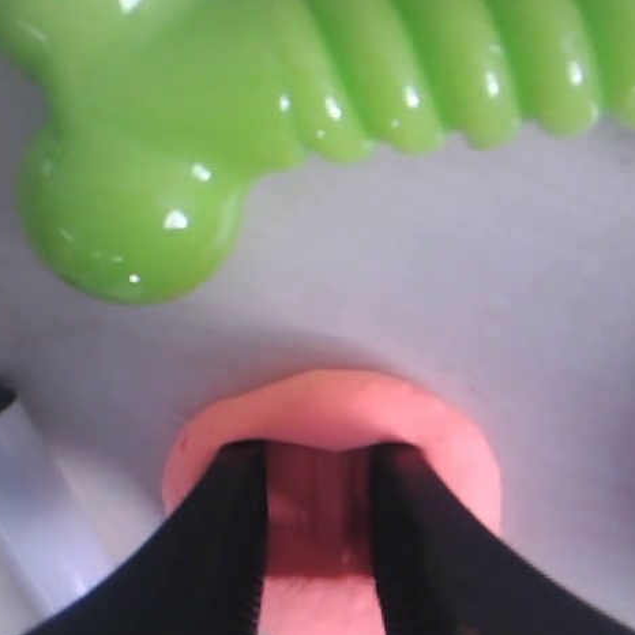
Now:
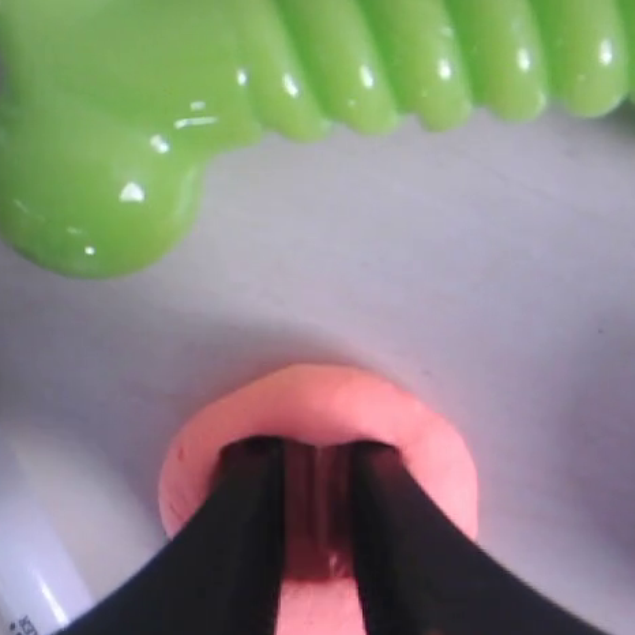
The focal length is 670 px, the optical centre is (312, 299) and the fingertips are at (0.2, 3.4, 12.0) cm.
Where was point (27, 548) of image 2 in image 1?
[66, 549]
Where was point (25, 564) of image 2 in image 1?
[62, 565]
